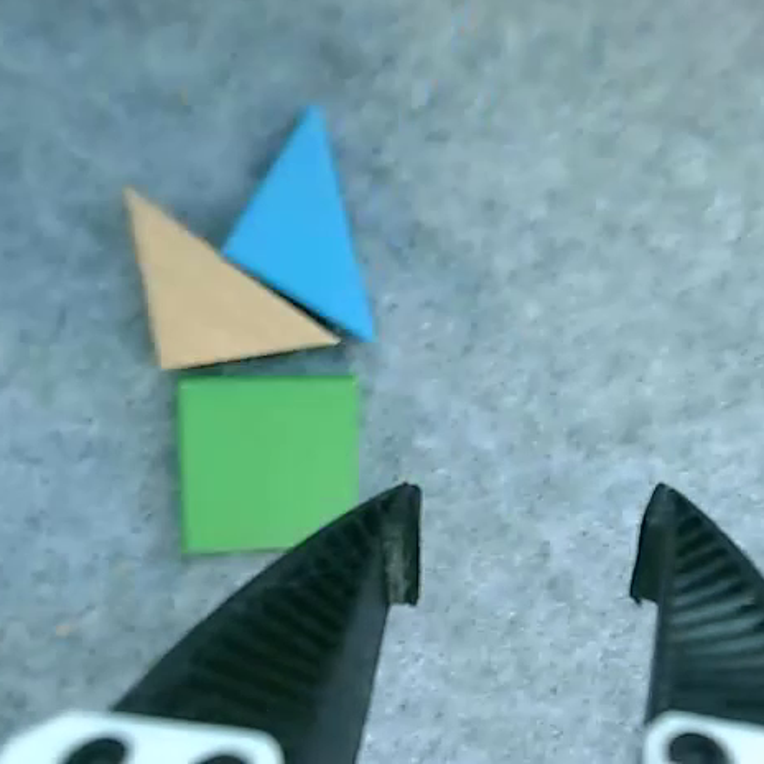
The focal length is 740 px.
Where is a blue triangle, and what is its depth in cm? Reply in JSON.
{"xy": [300, 229], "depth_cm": 14.4}
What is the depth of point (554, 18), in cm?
15.8
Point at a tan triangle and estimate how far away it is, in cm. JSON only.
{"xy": [203, 305], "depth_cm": 14.3}
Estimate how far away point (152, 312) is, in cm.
14.2
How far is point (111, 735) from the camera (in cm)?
7.2
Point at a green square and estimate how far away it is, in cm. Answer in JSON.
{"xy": [269, 460], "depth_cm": 15.0}
